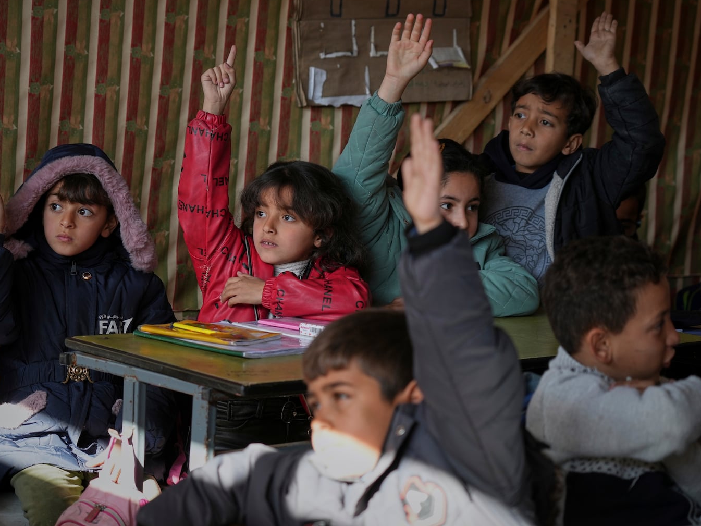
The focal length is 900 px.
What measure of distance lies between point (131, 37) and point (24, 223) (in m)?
1.34

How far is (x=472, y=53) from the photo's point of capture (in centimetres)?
496

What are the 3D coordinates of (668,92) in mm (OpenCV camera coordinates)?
(2023, -1086, 5690)

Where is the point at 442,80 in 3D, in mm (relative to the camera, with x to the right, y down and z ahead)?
(497, -989, 4861)

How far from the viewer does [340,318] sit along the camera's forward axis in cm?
160

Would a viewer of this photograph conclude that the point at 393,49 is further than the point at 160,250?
No

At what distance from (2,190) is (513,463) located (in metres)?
3.08

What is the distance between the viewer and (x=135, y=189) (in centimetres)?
423

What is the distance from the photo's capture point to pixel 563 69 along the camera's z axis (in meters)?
4.89

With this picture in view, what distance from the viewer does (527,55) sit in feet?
16.5

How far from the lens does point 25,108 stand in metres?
3.91

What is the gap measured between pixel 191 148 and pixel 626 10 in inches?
135

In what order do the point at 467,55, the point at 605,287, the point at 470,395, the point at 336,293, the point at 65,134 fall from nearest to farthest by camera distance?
the point at 470,395, the point at 605,287, the point at 336,293, the point at 65,134, the point at 467,55

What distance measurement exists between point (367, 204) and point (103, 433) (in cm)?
123

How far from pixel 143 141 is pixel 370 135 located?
1.48 m

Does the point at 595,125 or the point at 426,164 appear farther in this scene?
the point at 595,125

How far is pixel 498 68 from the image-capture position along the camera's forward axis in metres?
5.00

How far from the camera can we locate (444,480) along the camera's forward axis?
59.0 inches

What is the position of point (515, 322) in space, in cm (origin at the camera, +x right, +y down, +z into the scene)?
(58, 21, 313)

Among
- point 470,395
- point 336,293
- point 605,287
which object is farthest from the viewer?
point 336,293

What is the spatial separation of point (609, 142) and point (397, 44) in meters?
0.95

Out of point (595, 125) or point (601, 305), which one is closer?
point (601, 305)

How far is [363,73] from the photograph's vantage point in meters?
4.63
